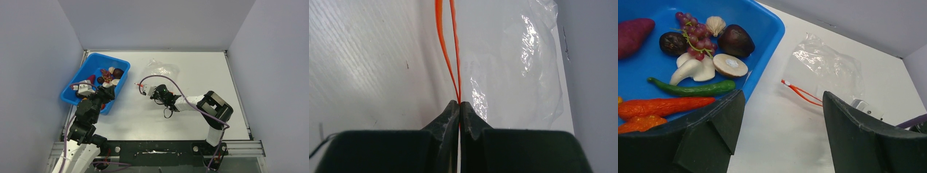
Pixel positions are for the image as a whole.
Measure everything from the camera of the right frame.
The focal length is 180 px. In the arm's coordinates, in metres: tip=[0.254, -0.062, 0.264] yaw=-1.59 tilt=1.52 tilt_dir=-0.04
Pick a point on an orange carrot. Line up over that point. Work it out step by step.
Orange carrot: at (662, 106)
Spot straight below the gripper: (724, 155)
Gap right in the image ≈ -0.120 m
Gap up in the image ≈ 0.058 m
Image right, in the arm's axes = (cos(yaw), sin(yaw)) = (cos(-1.59), sin(-1.59)) = (-0.019, -1.000)
Image up, in the arm's axes = (-sin(yaw), cos(yaw)) = (1.000, -0.019)
Move = gap right × image right + gap up × image up = -0.120 × (-0.019, -1.000) + 0.058 × (1.000, -0.019) = (0.060, 0.119) m
New position = tip + move = (0.254, -0.062) + (0.060, 0.119) = (0.314, 0.057) m
Length of the move = √(0.060² + 0.119²) = 0.133 m
Lined up to begin with (within 0.02 m)? 0.133 ≥ 0.02, so no
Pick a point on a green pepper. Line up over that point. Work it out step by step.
Green pepper: at (691, 88)
Spot straight below the gripper: (724, 155)
Gap right in the image ≈ -0.088 m
Gap up in the image ≈ 0.104 m
Image right, in the arm's axes = (cos(yaw), sin(yaw)) = (cos(-1.59), sin(-1.59)) = (-0.019, -1.000)
Image up, in the arm's axes = (-sin(yaw), cos(yaw)) = (1.000, -0.019)
Move = gap right × image right + gap up × image up = -0.088 × (-0.019, -1.000) + 0.104 × (1.000, -0.019) = (0.106, 0.086) m
New position = tip + move = (0.254, -0.062) + (0.106, 0.086) = (0.360, 0.024) m
Length of the move = √(0.106² + 0.086²) = 0.136 m
Lined up to begin with (within 0.02 m)? 0.136 ≥ 0.02, so no
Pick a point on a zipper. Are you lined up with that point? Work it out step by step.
Zipper: at (802, 93)
Spot straight below the gripper: (724, 155)
Gap right in the image ≈ 0.174 m
Gap up in the image ≈ 0.179 m
Image right, in the arm's axes = (cos(yaw), sin(yaw)) = (cos(-1.59), sin(-1.59)) = (-0.019, -1.000)
Image up, in the arm's axes = (-sin(yaw), cos(yaw)) = (1.000, -0.019)
Move = gap right × image right + gap up × image up = 0.174 × (-0.019, -1.000) + 0.179 × (1.000, -0.019) = (0.176, -0.177) m
New position = tip + move = (0.254, -0.062) + (0.176, -0.177) = (0.430, -0.239) m
Length of the move = √(0.176² + (-0.177)²) = 0.250 m
Lined up (within 0.02 m)? 0.250 ≥ 0.02, so no
